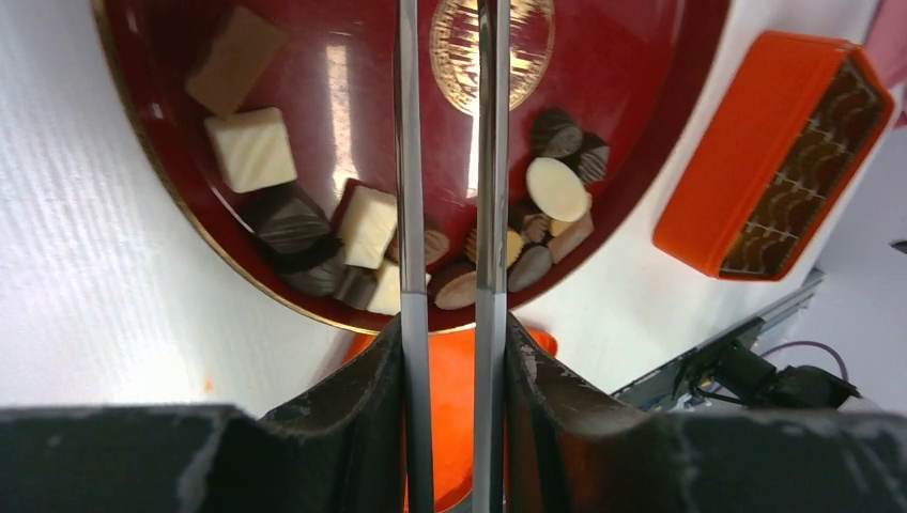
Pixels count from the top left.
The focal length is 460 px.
**To get to the white square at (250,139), what vertical direction in the photo does the red plate at (609,56) need to move in?**
down

**How far should the pink cloth at (886,42) move left/right, up/down and forward/back, in the camera's frame, to reach where the red plate at (609,56) is? In m, please. Round it. Positive means right and up and forward.**
(-0.34, -0.10, -0.20)

**The pink cloth at (886,42) is fixed in place. Closer to the camera or farther from it: which way does the orange box at (808,104) have to go to reach it?**
farther

**Using the white square as the baseline, is the pink cloth at (886,42) closer to the camera or farther from it?**
farther

**For the red plate at (609,56), the stationary target, which direction must the orange box at (808,104) be moved horizontally in the image?**
left

